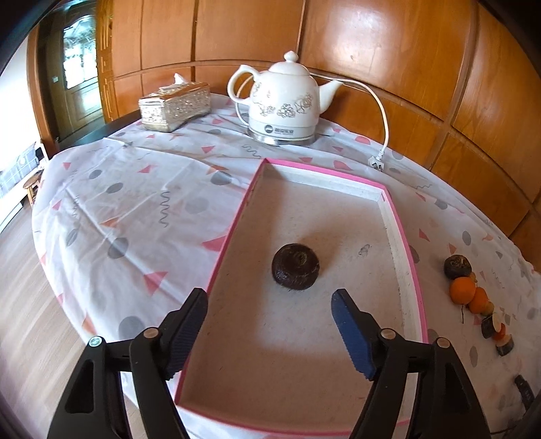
### Checking: how far is pixel column 242, row 302 from my camera right now? Don't use digits.
Seventeen centimetres.

### What's the depth to pixel column 367, row 194? Don't use digits.
Twenty-eight centimetres.

### Give me the range from the camera to pixel column 113, row 221. Don't use digits.
Twenty-two centimetres.

### distance from camera to pixel column 403, row 140? Don't use digits.
Thirty-eight centimetres.

### How far away from the viewer does pixel column 245, row 404 sit? Don't use digits.
Eleven centimetres.

### How far away from the viewer does pixel column 266, row 242 sit? Don't use digits.
Twenty-one centimetres.

### how far away is pixel column 206, row 135 from the camera in this shot
Don't use digits.
Thirty-eight centimetres.

